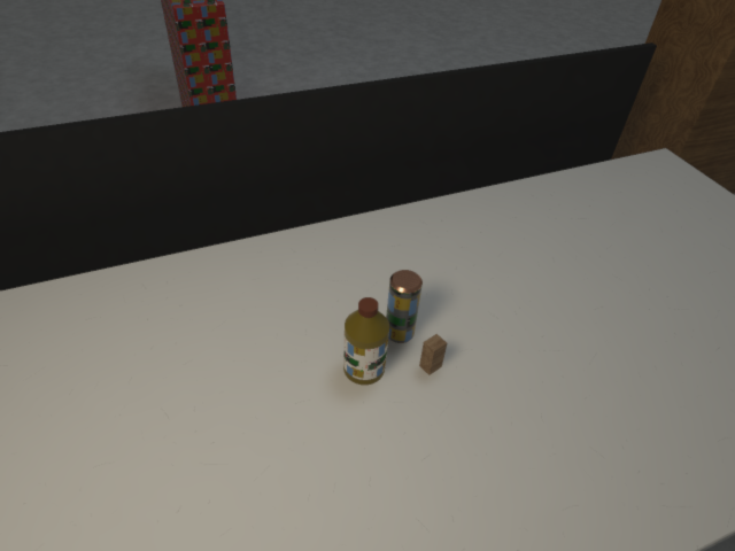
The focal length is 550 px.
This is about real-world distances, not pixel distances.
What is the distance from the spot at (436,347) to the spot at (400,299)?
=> roughly 0.096m
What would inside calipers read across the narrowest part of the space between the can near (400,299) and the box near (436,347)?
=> roughly 0.048m
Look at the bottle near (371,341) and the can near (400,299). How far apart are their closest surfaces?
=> roughly 0.039m
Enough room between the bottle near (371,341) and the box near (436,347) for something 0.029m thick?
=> yes
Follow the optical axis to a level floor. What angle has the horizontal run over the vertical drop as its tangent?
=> roughly 46°
